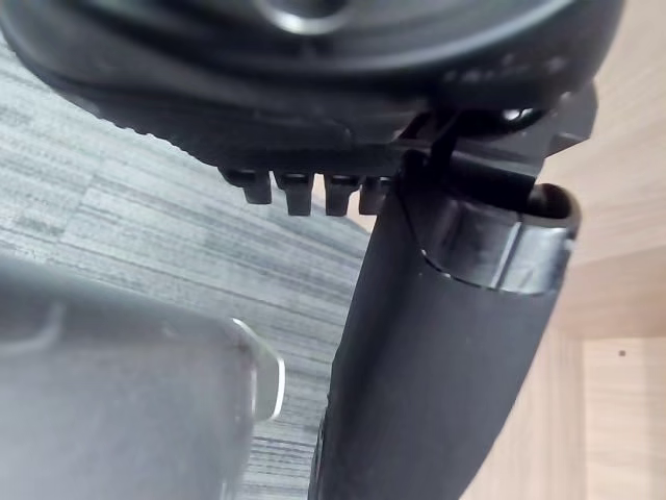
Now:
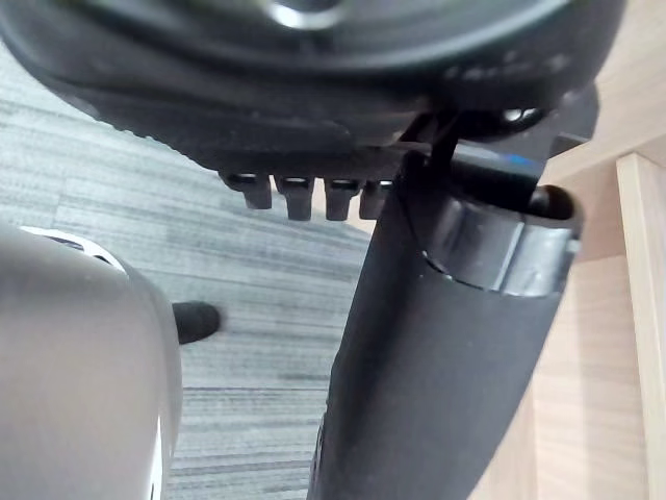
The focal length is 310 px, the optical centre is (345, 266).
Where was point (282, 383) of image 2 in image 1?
[309, 437]
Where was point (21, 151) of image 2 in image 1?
[58, 120]
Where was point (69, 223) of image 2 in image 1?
[97, 208]
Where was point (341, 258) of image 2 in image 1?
hidden
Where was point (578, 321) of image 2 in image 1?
[648, 400]
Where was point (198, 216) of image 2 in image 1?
[242, 223]
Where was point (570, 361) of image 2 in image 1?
[637, 448]
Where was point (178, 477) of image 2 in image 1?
out of view
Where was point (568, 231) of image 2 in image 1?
on the gripper
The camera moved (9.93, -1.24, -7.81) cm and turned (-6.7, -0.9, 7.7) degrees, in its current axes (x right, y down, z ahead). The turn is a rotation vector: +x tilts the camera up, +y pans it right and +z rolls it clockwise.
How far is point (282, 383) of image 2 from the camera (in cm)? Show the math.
Match in image 1: (309, 437)
Lens distortion: small
Corrected for the turn = (309, 437) rotated by (6.7, 0.9, -7.7) degrees = (335, 395)
Shift in x = 335 - 282 = 53 px
Pixels from centre = 335 - 345 = -10 px
Depth = (focal length * move right - pixels from centre * move ahead) / shift = (310 * 9.93 - (-10) * (-7.81)) / 53 = (3078.3 - 78.1) / 53 = 3000.2 / 53 = 56.6 cm
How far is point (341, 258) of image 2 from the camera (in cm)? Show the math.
Match in image 1: hidden, so can't triangulate
Depth by eye: about 65.9 cm
